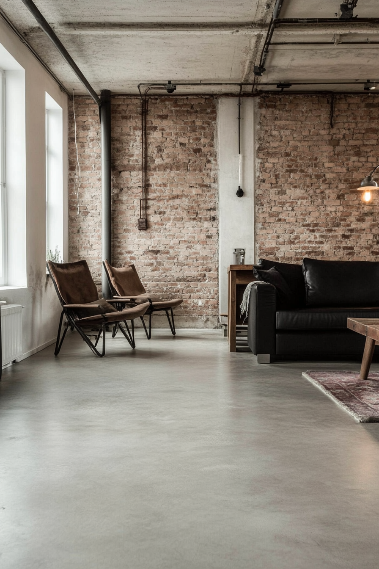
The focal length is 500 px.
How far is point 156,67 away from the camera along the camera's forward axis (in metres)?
6.47

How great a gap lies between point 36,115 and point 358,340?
4.30 m

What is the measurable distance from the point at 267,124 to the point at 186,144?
124 cm

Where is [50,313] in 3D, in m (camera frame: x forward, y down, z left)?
(6.26, 0.36, 1.74)

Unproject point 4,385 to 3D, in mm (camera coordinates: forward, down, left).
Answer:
(3842, 774, 1414)

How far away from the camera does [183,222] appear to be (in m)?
7.51

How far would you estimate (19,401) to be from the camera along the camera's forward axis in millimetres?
3344

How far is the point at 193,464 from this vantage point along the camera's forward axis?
220 centimetres

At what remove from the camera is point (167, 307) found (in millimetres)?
6629

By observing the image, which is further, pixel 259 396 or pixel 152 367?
pixel 152 367

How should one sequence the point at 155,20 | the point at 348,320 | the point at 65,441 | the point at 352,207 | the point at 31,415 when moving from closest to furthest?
the point at 65,441
the point at 31,415
the point at 348,320
the point at 155,20
the point at 352,207

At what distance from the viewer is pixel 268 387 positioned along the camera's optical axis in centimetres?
378

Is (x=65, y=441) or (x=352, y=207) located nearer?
(x=65, y=441)

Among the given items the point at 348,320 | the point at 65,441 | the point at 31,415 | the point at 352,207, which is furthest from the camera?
the point at 352,207

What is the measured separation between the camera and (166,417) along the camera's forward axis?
2953 mm

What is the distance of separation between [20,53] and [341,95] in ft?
14.9

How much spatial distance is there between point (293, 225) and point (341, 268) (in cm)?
207

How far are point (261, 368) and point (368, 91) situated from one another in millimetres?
4923

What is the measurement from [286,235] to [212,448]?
546 cm

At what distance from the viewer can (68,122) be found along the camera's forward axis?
7.42m

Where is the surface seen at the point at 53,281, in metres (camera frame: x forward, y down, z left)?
(5.25, -0.03, 1.42)

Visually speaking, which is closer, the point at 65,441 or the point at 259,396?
the point at 65,441

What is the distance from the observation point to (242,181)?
7.43 metres
